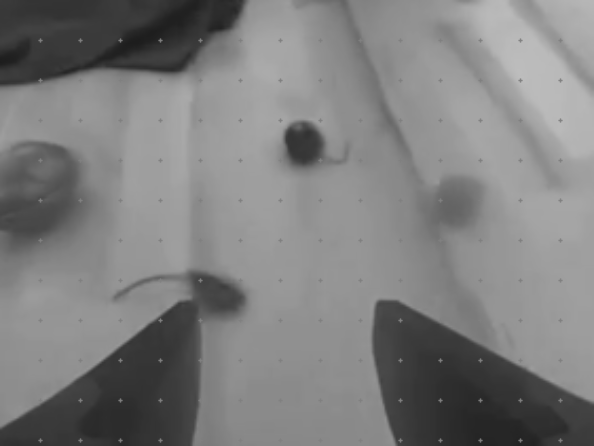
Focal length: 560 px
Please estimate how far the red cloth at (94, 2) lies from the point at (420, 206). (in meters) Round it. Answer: Looks like 0.31 meters.
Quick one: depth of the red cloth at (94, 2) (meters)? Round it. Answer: Roughly 0.44 meters from the viewpoint.
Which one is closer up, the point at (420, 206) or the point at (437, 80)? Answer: Should be the point at (420, 206).
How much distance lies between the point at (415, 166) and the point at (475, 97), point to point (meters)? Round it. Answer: Roughly 0.09 meters.
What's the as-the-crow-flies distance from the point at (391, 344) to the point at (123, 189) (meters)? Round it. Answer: Approximately 0.27 meters.
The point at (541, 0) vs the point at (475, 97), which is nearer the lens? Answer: The point at (475, 97), it seems.
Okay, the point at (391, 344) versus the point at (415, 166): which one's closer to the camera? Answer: It's the point at (391, 344).
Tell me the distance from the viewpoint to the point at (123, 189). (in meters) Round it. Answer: Close to 0.34 meters.
